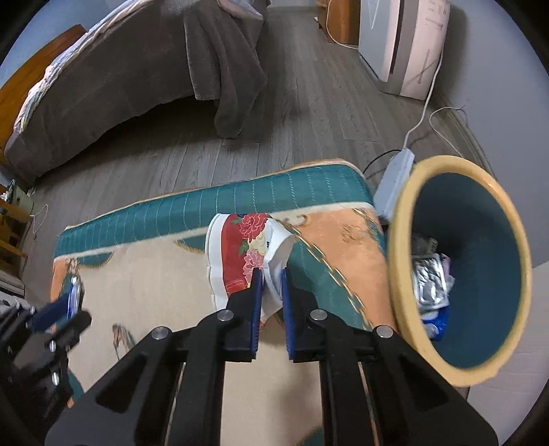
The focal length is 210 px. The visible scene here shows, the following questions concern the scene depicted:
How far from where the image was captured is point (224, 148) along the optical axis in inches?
22.75

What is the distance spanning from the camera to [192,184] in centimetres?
53.9

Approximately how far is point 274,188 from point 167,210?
0.122 m

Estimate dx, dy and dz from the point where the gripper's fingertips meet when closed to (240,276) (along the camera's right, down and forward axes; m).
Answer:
(-0.023, 0.000, 0.015)

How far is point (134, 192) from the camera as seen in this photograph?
563mm

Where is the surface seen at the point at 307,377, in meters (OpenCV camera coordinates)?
(0.031, 0.129, 0.142)

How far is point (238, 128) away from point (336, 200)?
500mm

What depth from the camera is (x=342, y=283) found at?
0.557 ft

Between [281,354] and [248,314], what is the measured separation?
0.357 ft

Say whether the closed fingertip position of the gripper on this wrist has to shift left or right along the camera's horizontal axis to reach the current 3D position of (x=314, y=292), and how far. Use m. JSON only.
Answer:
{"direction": "right", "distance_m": 0.036}

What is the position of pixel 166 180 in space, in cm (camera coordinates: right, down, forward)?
(-30.9, -13.0, 56.0)

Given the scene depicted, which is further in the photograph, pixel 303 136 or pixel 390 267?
pixel 303 136

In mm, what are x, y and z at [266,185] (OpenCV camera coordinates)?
(-5, -40, 211)

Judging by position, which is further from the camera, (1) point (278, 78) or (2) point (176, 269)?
(1) point (278, 78)

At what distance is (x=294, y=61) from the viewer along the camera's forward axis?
79.2 cm

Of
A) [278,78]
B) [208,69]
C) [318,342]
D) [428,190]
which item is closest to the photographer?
[318,342]

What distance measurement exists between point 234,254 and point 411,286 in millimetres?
135

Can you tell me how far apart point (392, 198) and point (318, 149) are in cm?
24.8

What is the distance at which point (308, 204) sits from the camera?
19.8 centimetres

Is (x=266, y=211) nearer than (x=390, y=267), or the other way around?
(x=390, y=267)

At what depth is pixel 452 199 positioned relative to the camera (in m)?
0.212

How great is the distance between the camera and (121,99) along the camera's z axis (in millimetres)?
466

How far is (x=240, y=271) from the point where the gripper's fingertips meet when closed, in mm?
27

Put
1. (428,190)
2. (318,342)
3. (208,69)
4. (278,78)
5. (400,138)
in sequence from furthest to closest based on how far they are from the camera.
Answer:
(278,78), (400,138), (208,69), (428,190), (318,342)

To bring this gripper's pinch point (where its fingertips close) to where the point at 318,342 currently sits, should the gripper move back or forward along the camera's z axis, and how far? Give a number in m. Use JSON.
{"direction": "back", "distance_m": 0.064}

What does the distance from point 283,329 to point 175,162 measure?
59.4 centimetres

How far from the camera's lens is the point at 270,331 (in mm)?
165
